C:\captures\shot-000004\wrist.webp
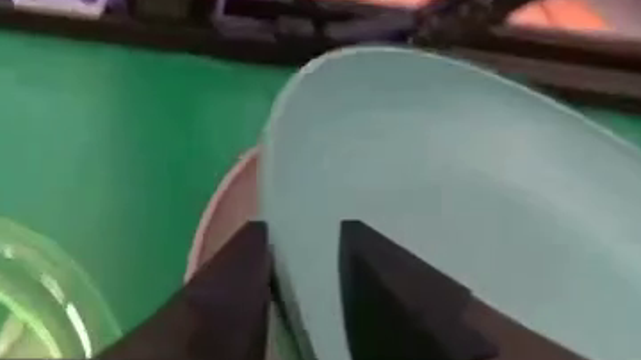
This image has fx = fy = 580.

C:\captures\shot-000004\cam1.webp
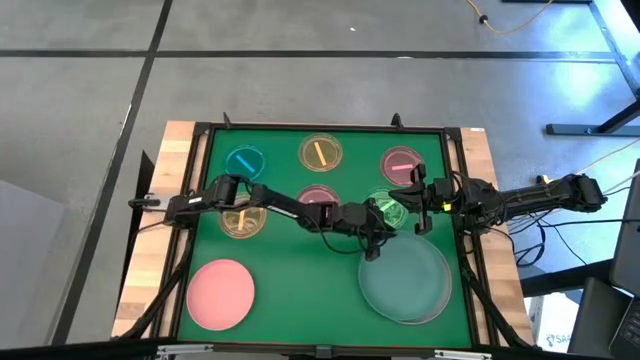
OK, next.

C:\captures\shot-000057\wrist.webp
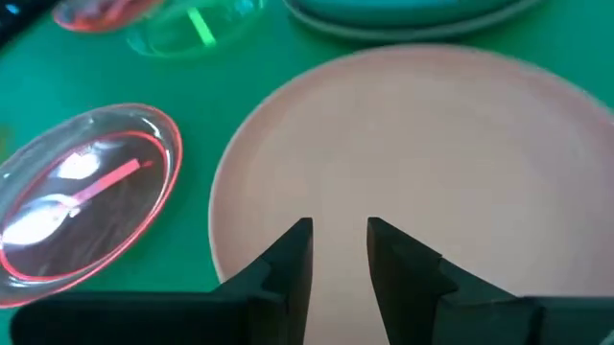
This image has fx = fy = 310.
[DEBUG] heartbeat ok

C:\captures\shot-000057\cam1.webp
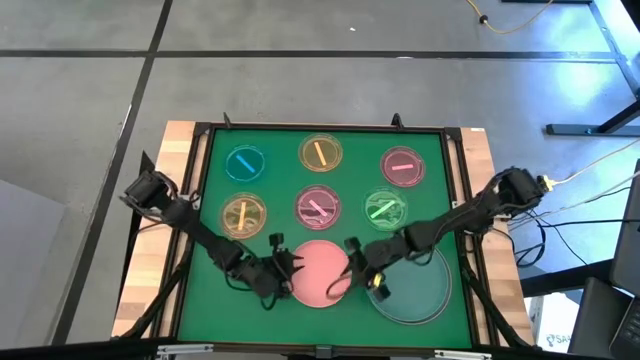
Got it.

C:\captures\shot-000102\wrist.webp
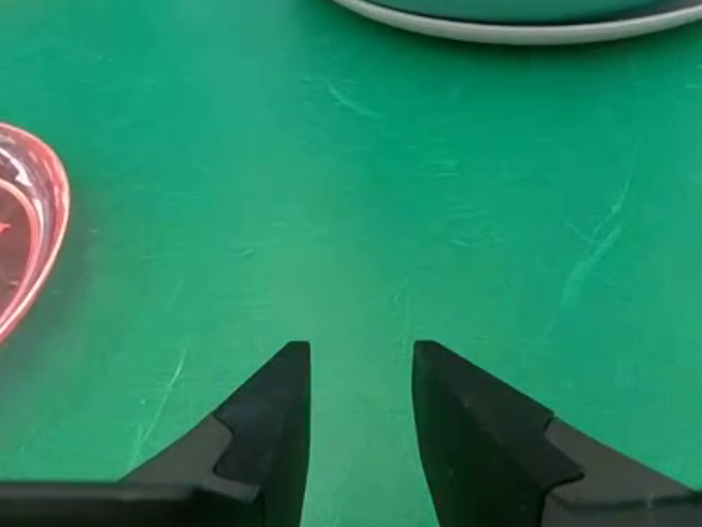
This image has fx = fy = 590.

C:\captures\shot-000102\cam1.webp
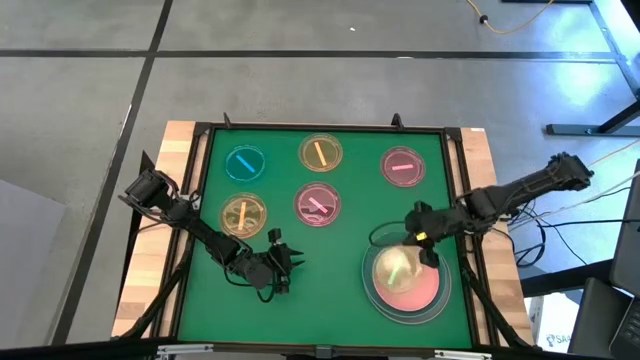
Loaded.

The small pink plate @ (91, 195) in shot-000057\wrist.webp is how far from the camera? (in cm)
21.1
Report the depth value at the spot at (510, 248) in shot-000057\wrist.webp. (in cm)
14.5
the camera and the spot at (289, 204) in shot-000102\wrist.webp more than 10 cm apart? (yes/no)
yes
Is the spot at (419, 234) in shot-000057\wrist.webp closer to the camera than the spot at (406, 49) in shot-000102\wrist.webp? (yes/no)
yes
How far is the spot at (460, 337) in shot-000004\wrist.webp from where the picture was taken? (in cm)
6.7
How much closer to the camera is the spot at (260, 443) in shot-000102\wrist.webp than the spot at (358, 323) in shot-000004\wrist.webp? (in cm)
2.7
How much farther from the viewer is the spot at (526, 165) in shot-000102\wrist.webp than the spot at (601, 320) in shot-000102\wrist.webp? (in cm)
4.2
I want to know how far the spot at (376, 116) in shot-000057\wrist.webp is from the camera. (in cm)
21.0
